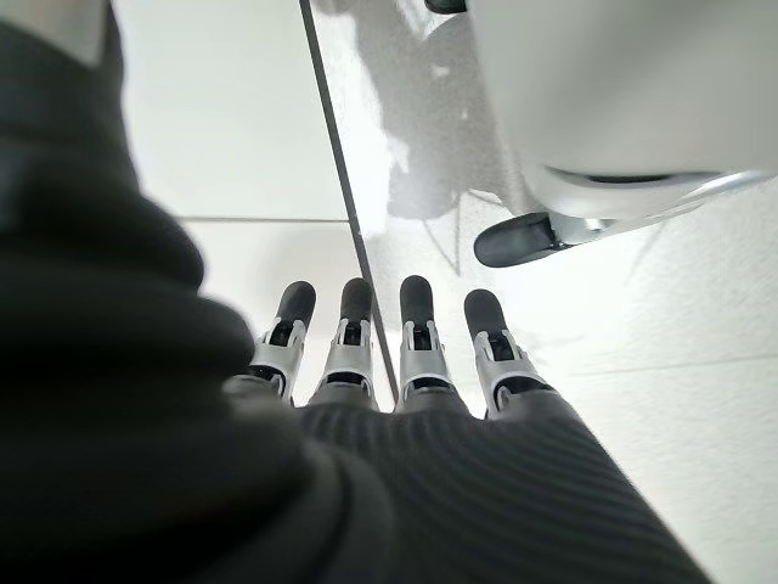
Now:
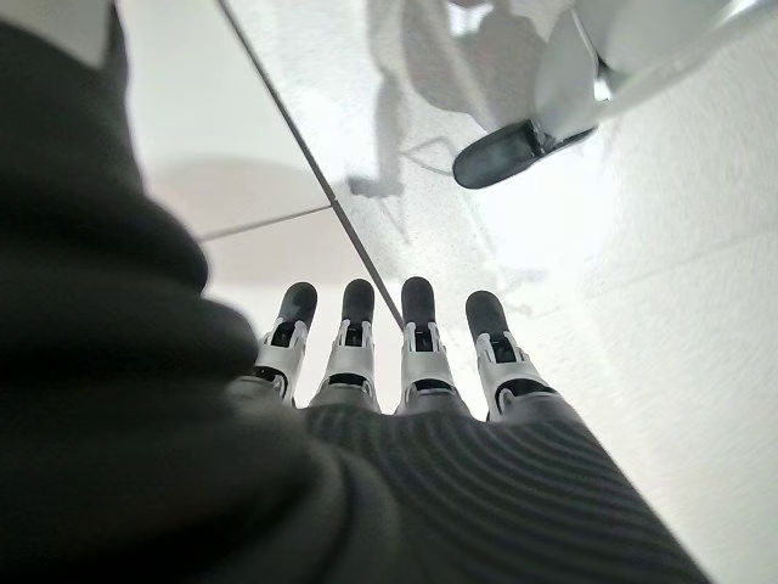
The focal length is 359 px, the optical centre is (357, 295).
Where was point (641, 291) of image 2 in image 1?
[624, 383]
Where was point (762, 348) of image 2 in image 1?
[729, 470]
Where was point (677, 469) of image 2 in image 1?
hidden
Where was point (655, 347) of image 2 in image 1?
[626, 441]
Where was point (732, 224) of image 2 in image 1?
[725, 344]
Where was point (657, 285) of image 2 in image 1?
[640, 382]
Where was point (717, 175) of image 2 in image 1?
[721, 294]
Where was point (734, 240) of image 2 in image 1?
[724, 359]
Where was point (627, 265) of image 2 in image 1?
[616, 356]
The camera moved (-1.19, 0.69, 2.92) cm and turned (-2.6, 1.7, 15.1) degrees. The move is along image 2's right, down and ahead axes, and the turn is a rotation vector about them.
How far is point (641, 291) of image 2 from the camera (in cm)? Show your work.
Same point in image 1: (624, 383)
Lens distortion: small
With the camera's turn undone = (624, 383) rotated by (2.6, -1.7, -15.1) degrees = (618, 295)
Shift in x = 618 − 641 = -23 px
Pixels from centre = 618 − 357 = 261 px
Depth = (focal length × move right − pixels from centre × move ahead) ÷ shift = (359 × (-1.19) − 261 × 2.92) ÷ (-23) = (-427.21 − 762.12) ÷ (-23) = -1189.33 ÷ (-23) = 51.7 cm
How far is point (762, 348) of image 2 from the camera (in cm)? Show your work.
Same point in image 1: (729, 470)
Lens distortion: too large to triangulate
Estimated depth ≈ 49.8 cm
